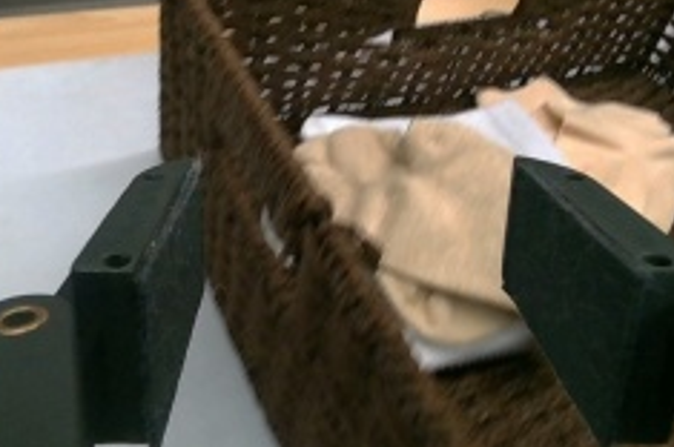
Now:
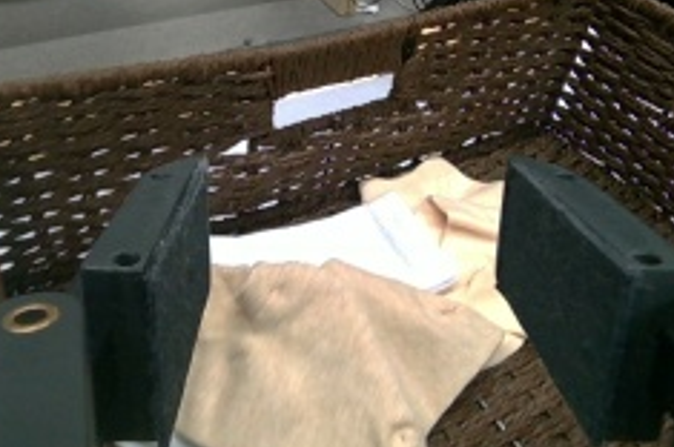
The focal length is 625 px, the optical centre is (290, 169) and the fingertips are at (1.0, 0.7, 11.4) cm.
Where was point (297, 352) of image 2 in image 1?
[451, 192]
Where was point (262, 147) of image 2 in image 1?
[404, 40]
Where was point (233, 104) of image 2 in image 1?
out of view
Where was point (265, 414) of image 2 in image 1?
[424, 235]
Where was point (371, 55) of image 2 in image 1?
out of view
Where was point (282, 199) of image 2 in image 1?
[407, 98]
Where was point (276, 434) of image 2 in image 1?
[434, 251]
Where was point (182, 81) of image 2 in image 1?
out of view
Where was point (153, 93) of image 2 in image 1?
out of view
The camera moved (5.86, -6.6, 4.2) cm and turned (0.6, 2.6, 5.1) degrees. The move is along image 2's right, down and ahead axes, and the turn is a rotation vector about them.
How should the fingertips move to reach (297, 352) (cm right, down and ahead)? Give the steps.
Same point in image 1: (451, 192)
Lens distortion: small
Without the rotation = (451, 192) rotated by (-0.6, -2.6, -5.1) degrees = (423, 185)
Shift in y = 185 - 352 = -167 px
Pixels from centre = 185 - 169 = 16 px
Depth = (focal length × move down - pixels from centre × move ahead) / shift = (625 × (-6.6) - 16 × 4.2) / (-167) = (-4125 - 67.2) / (-167) = -4192.2 / (-167) = 25.1 cm
Right of the camera = (x - centre x) × depth / focal length = (297 - 290) × 25.1 / 625 = 0.3 cm
Down from the camera = (y - centre y) × depth / focal length = (352 - 169) × 25.1 / 625 = 7.3 cm
Offset = (right, down, depth) - fingertips = (0.3, 7.3, 25.1) - (1.0, 0.7, 11.4) = (-0.7, 6.6, 13.7) cm
If I closed now, would that point be between the fingertips? no
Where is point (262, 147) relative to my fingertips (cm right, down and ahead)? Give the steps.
Same point in image 1: (404, 40)
Lens distortion: small
Without the rotation = (404, 40) rotated by (-0.6, -2.6, -5.1) degrees = (363, 39)
Shift in y = 39 - 147 = -108 px
Pixels from centre = 39 - 169 = -130 px
Depth = (focal length × move down - pixels from centre × move ahead) / shift = (625 × (-6.6) - (-130) × 4.2) / (-108) = (-4125 - (-546)) / (-108) = -3579 / (-108) = 33.1 cm
Right of the camera = (x - centre x) × depth / focal length = (262 - 290) × 33.1 / 625 = -1.5 cm
Down from the camera = (y - centre y) × depth / focal length = (147 - 169) × 33.1 / 625 = -1.2 cm
Offset = (right, down, depth) - fingertips = (-1.5, -1.2, 33.1) - (1.0, 0.7, 11.4) = (-2.5, -1.9, 21.7) cm
If I closed now, would that point be between the fingertips? no
